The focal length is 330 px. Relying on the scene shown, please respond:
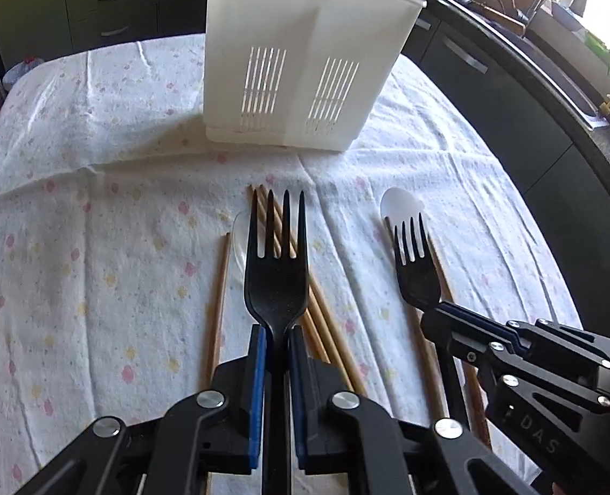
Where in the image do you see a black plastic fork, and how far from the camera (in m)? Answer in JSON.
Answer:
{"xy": [276, 274], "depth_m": 0.131}

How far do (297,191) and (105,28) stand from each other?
1739 millimetres

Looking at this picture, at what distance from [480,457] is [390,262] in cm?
20.0

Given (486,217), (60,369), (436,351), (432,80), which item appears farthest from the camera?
(432,80)

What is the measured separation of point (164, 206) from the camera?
22.3 cm

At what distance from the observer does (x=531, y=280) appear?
286 millimetres

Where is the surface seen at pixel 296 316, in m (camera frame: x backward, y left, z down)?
(-0.126, 0.003, 0.027)

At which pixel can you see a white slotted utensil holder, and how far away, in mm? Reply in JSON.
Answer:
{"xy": [305, 58], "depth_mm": 203}

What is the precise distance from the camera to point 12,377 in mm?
134

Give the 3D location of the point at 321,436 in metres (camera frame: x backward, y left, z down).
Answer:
(-0.070, -0.005, 0.045)

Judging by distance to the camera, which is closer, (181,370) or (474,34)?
(181,370)

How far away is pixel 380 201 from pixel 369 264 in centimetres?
6.4

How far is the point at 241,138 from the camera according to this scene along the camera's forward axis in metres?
0.27

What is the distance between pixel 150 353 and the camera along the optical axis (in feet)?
0.56

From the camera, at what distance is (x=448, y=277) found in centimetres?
25.7

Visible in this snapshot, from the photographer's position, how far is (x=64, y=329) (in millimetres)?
161

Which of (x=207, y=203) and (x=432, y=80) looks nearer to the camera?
(x=207, y=203)

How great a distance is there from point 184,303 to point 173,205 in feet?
0.25

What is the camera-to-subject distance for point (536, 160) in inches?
21.28
